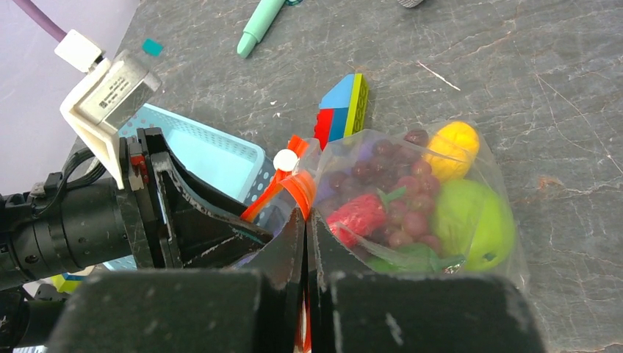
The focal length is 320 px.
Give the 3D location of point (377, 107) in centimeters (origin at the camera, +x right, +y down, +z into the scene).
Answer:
(8.5, -8.9, 40.1)

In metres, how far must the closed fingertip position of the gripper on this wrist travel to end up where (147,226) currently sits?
0.114

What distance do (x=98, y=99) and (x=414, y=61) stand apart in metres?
0.353

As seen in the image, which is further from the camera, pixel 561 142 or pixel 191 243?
pixel 561 142

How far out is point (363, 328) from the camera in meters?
0.031

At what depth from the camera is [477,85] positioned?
356 millimetres

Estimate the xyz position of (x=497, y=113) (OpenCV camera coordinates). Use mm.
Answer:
(201, -68, 337)

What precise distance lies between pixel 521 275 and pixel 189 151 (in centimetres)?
46.4

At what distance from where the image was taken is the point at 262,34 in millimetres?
524

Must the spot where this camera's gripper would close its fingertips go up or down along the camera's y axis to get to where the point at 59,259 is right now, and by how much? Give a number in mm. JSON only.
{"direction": "down", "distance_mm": 33}

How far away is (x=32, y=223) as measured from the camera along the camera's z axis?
0.184 metres

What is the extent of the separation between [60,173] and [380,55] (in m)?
0.375

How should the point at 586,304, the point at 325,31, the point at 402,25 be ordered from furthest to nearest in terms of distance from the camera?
the point at 325,31 > the point at 402,25 > the point at 586,304

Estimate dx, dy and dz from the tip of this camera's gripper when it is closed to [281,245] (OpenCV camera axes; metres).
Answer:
(-0.007, 0.004, -0.052)

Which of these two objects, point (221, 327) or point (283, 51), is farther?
point (283, 51)

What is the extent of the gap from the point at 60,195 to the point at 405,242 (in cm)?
24.6

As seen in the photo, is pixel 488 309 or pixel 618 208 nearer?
pixel 488 309

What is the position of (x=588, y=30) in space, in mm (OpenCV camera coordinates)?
(288, -152, 327)

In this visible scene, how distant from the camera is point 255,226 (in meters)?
0.237

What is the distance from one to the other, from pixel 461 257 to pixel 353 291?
0.842 ft

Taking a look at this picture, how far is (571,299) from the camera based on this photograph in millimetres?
263

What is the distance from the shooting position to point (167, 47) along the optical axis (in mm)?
655

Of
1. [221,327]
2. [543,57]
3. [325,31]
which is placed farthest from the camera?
[325,31]

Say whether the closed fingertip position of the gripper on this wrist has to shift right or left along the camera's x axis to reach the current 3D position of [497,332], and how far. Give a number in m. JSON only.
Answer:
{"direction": "right", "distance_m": 0.020}

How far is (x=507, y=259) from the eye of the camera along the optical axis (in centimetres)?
27.0

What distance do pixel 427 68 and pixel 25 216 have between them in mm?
404

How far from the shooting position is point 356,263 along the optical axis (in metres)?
0.084
